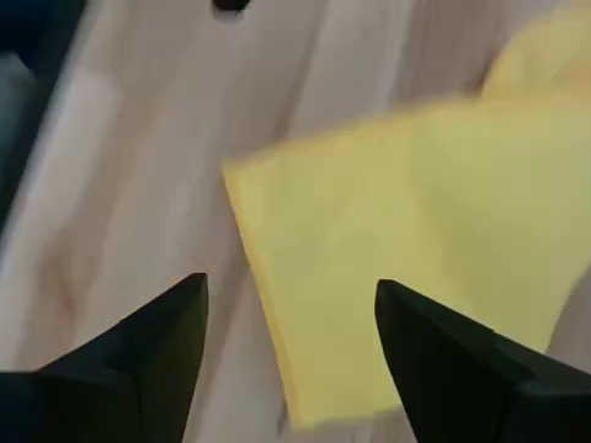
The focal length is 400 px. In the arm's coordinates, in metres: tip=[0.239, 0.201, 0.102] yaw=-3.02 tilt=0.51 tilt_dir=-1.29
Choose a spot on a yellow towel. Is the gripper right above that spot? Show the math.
Yellow towel: pixel (464, 197)
Going straight down, the gripper lands at: (293, 286)
Gap right in the image ≈ 0.092 m
Gap up in the image ≈ 0.047 m
Image right, in the arm's axes = (cos(yaw), sin(yaw)) = (cos(-3.02), sin(-3.02)) = (-0.993, -0.121)
Image up, in the arm's axes = (-sin(yaw), cos(yaw)) = (0.121, -0.993)
Move = gap right · image right + gap up · image up = 0.092 · (-0.993, -0.121) + 0.047 · (0.121, -0.993) = (-0.086, -0.058) m
Target = tip + move = (0.239, 0.201) + (-0.086, -0.058) = (0.153, 0.143) m
Length of the move = √((-0.086)² + (-0.058)²) = 0.104 m
Lined up (within 0.02 m)? 0.104 ≥ 0.02, so no
